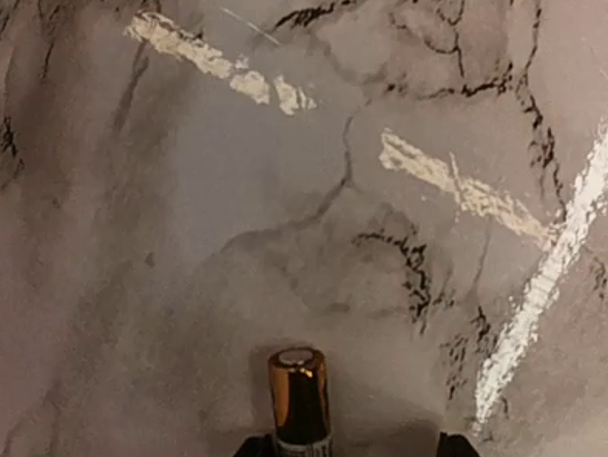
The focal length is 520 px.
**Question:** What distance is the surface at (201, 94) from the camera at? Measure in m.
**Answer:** 0.091m

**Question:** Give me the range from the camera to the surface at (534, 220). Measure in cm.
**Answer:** 9.1cm

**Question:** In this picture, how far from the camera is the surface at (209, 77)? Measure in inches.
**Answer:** 3.6in

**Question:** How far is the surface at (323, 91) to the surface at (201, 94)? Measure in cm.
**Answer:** 2.2cm

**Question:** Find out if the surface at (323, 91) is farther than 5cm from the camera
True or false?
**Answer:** true

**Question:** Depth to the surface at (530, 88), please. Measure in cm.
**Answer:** 8.7cm

